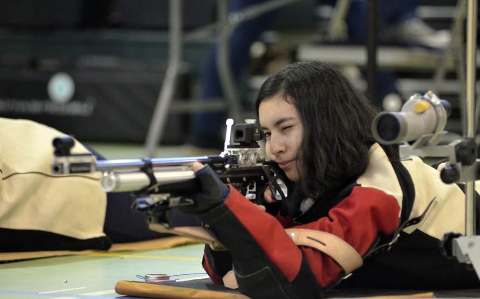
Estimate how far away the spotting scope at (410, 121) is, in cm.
658.7
